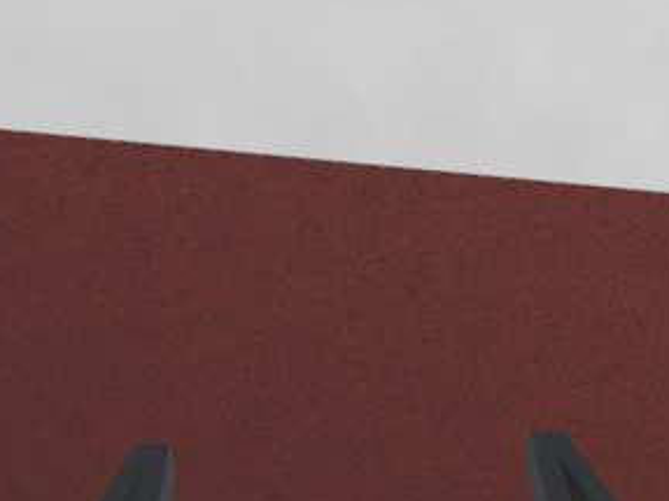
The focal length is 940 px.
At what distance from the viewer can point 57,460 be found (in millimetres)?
1591

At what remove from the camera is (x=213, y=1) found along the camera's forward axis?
429 mm

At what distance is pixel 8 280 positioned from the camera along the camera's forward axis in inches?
54.32

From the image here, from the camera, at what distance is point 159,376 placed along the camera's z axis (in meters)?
1.460

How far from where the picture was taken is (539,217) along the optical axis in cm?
124.1

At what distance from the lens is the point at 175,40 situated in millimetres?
441

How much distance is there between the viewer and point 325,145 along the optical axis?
0.464 metres

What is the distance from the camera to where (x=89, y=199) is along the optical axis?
1.288m

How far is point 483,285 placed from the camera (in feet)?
4.296
